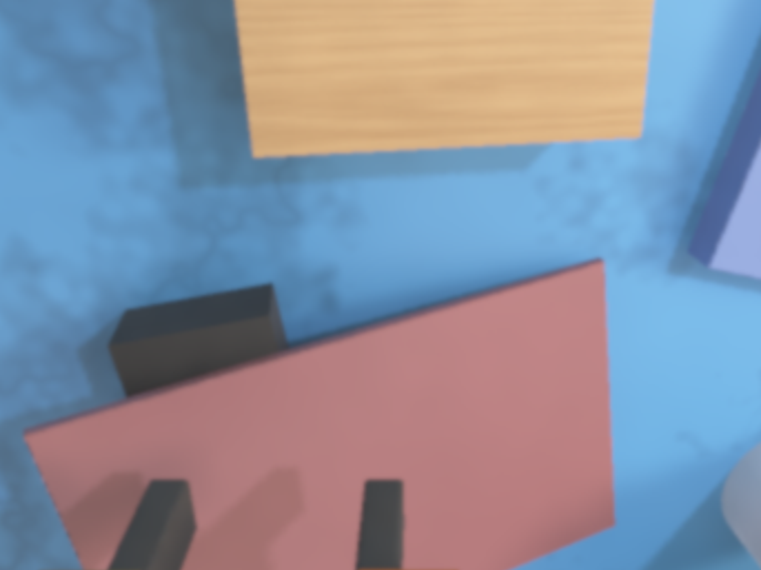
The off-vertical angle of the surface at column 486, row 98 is 90°.
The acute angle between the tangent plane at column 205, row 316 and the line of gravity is 1°.
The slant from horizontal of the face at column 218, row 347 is 0°.
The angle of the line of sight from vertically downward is 23°.
